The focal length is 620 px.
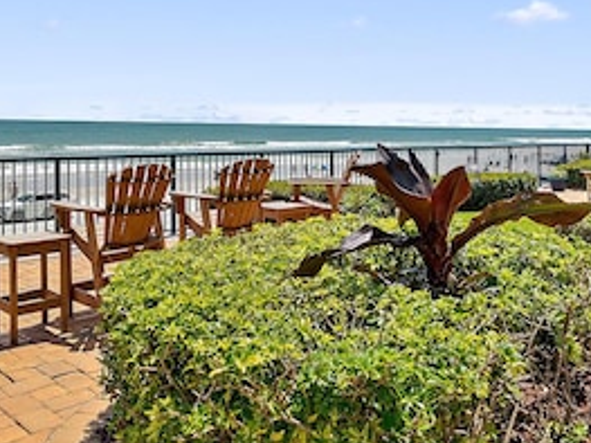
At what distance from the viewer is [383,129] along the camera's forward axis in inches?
2767

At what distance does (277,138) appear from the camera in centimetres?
5327

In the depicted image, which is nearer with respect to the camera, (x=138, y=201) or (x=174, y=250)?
(x=174, y=250)

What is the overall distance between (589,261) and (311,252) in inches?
48.3

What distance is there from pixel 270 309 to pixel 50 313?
3017 mm

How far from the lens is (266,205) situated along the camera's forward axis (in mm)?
5717

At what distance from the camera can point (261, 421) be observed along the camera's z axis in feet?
5.31

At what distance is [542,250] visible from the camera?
2.75 meters

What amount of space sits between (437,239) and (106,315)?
129 centimetres

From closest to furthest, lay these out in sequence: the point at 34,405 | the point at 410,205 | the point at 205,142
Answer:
the point at 410,205
the point at 34,405
the point at 205,142

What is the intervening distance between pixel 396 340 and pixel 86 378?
215 cm

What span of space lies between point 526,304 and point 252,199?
2997 millimetres

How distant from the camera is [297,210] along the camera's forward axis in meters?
5.72

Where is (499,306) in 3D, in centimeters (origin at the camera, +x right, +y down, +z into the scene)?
(68, 27, 212)

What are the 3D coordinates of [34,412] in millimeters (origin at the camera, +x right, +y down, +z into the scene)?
(-1172, 837, 2973)

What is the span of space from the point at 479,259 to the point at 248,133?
56.5 m

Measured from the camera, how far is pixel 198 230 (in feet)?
16.6

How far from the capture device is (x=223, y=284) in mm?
2304

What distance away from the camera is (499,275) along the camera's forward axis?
8.02 feet

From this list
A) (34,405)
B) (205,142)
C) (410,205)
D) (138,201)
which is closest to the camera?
(410,205)

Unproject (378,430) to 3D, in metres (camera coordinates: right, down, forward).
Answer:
(0.20, 0.47, 1.53)

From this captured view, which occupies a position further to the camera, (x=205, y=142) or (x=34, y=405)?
(x=205, y=142)
